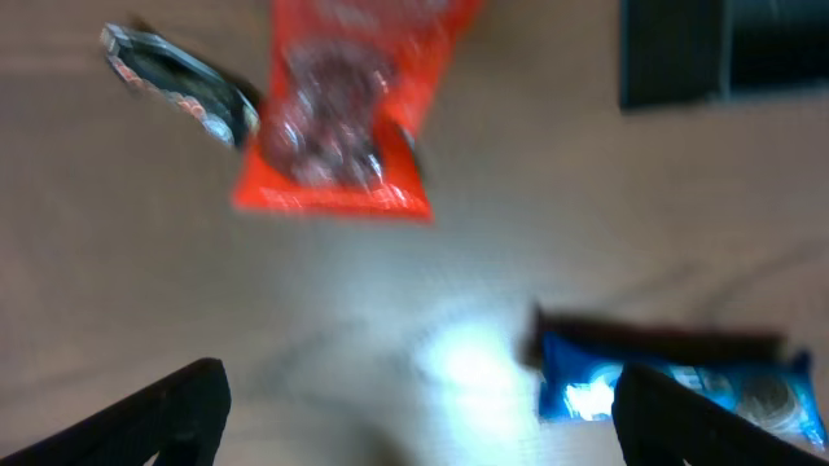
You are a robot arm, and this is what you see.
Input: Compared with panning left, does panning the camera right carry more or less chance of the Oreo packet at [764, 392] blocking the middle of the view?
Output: more
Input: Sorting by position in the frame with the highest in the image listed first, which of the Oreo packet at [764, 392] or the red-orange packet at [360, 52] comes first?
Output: the red-orange packet
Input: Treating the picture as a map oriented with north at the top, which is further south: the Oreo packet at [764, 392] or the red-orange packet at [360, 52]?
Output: the Oreo packet
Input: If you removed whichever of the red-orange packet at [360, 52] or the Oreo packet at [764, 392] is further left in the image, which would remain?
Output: the Oreo packet
